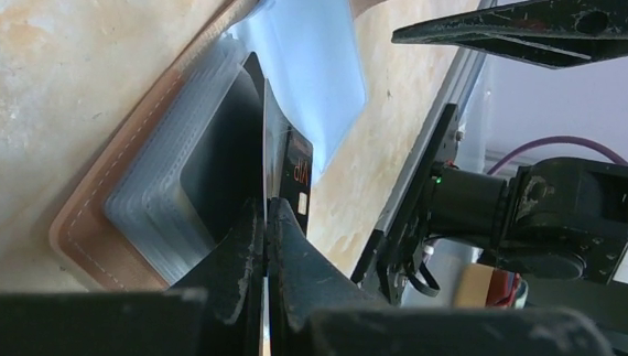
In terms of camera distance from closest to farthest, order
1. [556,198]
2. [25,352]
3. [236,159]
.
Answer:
[25,352], [236,159], [556,198]

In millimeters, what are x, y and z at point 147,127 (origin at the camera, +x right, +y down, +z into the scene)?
(-45, -14, 124)

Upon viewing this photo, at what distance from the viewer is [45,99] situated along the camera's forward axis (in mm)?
100

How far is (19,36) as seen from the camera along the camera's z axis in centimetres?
9.1

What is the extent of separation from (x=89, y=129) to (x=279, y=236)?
0.176ft

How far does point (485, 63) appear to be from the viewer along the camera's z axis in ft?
1.992

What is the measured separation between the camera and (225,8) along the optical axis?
5.84 inches

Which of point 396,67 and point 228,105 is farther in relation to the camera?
point 396,67

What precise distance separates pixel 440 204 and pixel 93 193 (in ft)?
1.112

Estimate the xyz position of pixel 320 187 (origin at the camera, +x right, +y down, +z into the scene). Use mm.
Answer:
(3, 5, 248)

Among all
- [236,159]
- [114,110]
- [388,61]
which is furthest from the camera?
[388,61]

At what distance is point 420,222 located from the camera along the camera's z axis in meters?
0.416

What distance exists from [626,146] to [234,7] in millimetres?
686

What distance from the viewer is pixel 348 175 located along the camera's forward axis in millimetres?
281

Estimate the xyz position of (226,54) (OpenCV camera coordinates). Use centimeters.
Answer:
(-2.6, -3.7, 13.8)

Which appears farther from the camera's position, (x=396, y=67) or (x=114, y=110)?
(x=396, y=67)

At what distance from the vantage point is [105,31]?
11.0 centimetres

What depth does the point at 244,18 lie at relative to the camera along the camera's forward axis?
0.151m

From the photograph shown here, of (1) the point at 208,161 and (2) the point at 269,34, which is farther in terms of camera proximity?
(2) the point at 269,34

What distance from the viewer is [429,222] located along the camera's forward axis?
0.417 metres

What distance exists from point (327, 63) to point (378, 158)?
13.8cm

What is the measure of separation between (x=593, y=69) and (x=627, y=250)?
36.3 cm

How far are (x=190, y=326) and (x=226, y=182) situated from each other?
106 millimetres
